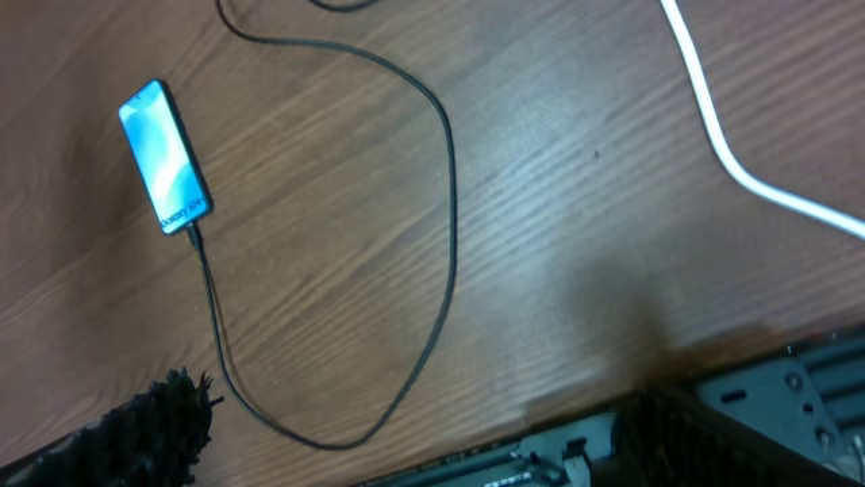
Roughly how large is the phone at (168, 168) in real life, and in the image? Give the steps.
True span ≈ 15.6 cm
Edge pixels: (139, 92), (189, 222)
Apparent span = √((189 − 139)² + (222 − 92)²) = 139 px
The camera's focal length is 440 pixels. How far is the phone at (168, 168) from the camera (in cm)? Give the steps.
Depth = focal length × true span ÷ apparent span = 440 × 15.6 ÷ 139 = 49.4 cm
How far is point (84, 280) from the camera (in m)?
0.547
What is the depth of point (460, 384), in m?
0.385
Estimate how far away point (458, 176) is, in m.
0.371
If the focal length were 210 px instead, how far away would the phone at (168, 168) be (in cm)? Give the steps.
Depth = focal length × true span ÷ apparent span = 210 × 15.6 ÷ 139 = 23.6 cm
